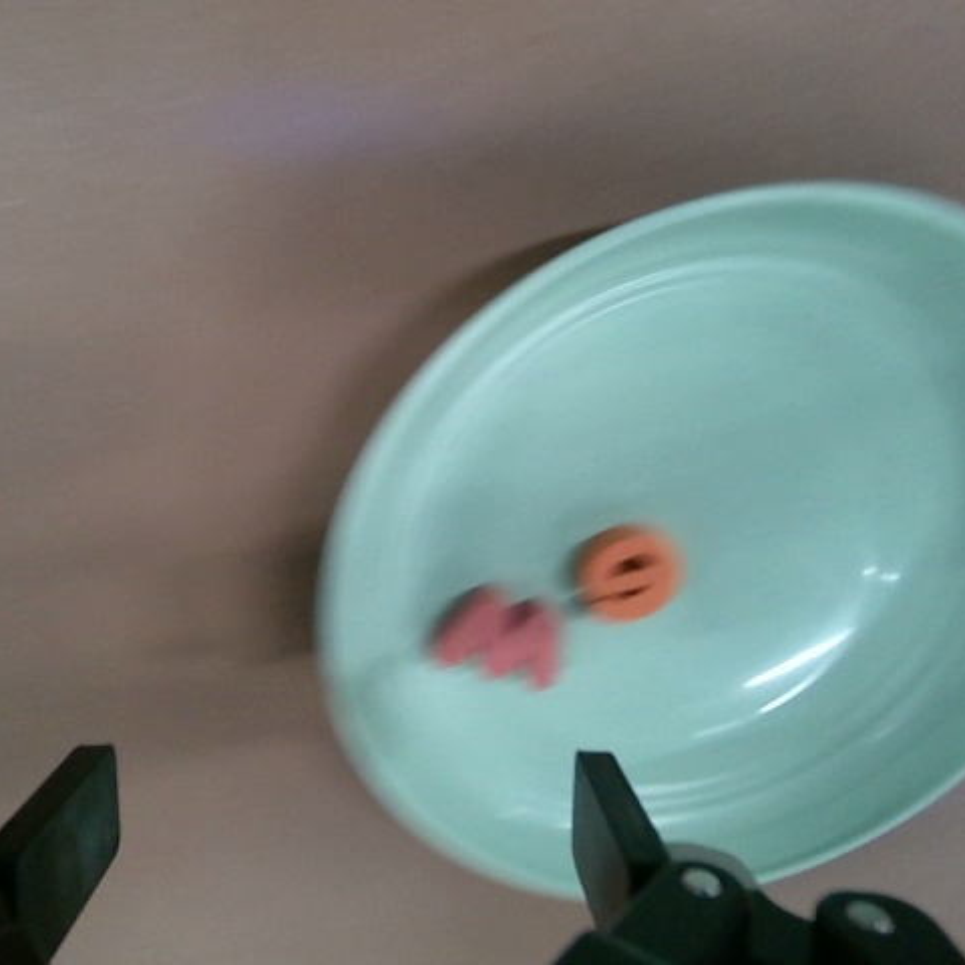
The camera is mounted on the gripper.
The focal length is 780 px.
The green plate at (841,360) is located 6 inches from the end effector's fingertips.
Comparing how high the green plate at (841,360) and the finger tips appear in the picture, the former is higher.
